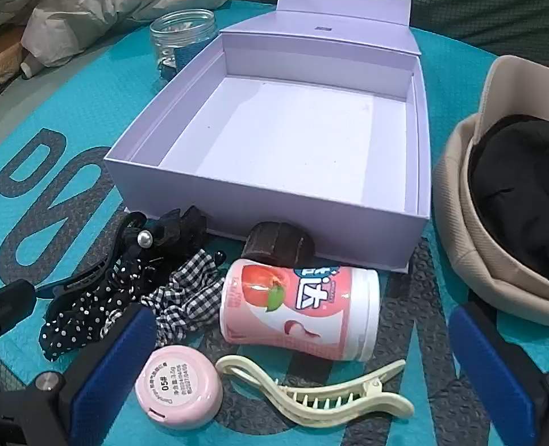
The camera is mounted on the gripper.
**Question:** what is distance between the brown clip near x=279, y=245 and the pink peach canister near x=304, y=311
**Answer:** 4.7 cm

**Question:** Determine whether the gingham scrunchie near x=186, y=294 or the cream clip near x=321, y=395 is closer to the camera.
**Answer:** the cream clip

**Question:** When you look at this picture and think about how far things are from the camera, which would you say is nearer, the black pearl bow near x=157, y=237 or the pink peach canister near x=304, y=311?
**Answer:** the pink peach canister

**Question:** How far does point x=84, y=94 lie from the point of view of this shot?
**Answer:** 38.3 cm

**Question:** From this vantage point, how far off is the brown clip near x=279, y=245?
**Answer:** 21.0 cm

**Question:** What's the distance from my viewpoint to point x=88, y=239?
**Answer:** 26.2 cm

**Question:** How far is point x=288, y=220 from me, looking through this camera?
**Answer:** 21.9 cm

